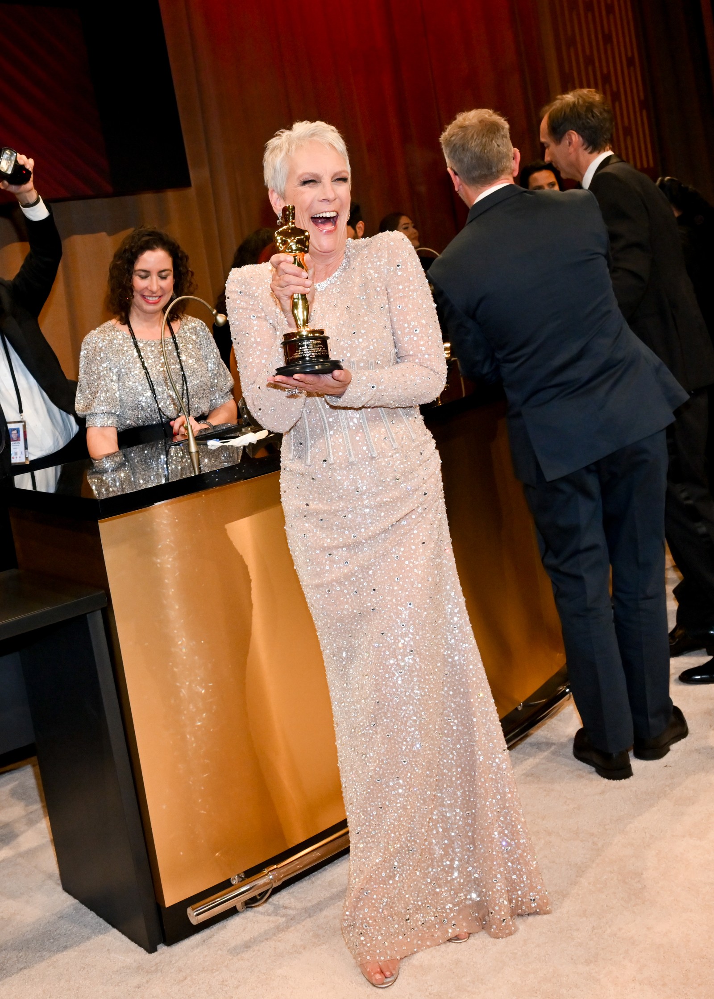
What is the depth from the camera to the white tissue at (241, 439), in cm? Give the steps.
Edge pixels: (207, 446), (268, 435)
True size across the line of sight ≈ 19.9 cm
Size in pixels = sqrt((268 - 207)^2 + (446 - 435)^2) = 62 px
Focal length ≈ 980 px
Depth = focal length * true size / size in pixels = 980 * 19.9 / 62 = 314.5 cm
